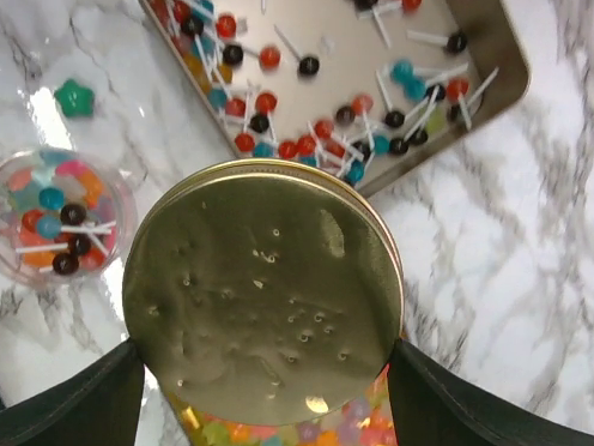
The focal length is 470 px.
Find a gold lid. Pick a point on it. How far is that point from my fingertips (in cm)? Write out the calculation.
Where the fingertips would meet: at (267, 351), depth ≈ 14.9 cm
Gold lid: at (264, 301), depth ≈ 13.5 cm
Ahead = object depth − fingertip depth = 13.5 − 14.9 = -1.4 cm
Right of the fingertips ≈ -0.1 cm
Down from the fingertips ≈ -1.6 cm
Straight-line distance = √(ahead² + right² + down²) = √((-1.4)² + (-0.1)² + (-1.6)²) = 2.1 cm
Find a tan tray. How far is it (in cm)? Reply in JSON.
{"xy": [316, 25], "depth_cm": 31.6}
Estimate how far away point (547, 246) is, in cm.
38.3
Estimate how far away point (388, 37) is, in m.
0.323
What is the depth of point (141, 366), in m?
0.138
